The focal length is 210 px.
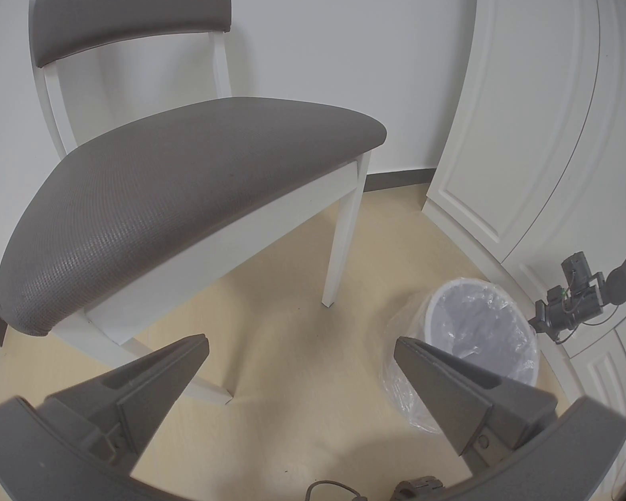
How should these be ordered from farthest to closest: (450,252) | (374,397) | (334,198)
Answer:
(450,252) > (374,397) > (334,198)

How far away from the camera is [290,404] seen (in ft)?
1.21

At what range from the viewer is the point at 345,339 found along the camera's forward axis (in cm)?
47.7

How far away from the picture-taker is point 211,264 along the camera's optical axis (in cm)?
14.1

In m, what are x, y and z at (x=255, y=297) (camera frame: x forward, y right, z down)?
(0.536, -0.155, 0.128)

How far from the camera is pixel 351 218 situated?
0.33 m

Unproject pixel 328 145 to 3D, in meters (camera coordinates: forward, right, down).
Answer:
(0.150, 0.013, -0.082)

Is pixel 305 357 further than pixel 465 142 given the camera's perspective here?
No

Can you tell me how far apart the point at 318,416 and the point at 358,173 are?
0.46m

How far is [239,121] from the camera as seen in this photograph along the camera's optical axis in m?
0.18

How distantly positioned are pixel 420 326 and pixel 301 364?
283mm

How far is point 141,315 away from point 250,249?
98 millimetres

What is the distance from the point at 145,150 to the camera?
12.7 cm

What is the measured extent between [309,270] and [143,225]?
547mm

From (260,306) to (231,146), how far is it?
17.99 inches

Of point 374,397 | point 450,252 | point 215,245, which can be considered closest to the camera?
point 215,245

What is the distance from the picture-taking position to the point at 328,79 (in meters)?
0.53

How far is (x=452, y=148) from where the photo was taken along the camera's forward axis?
607 mm

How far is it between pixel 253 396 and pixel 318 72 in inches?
34.37

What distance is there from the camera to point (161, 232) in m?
0.08

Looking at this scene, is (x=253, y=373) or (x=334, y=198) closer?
(x=334, y=198)

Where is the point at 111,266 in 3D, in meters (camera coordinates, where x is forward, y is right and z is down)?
(0.066, -0.088, 0.008)

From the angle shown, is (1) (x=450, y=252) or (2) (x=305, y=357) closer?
(2) (x=305, y=357)
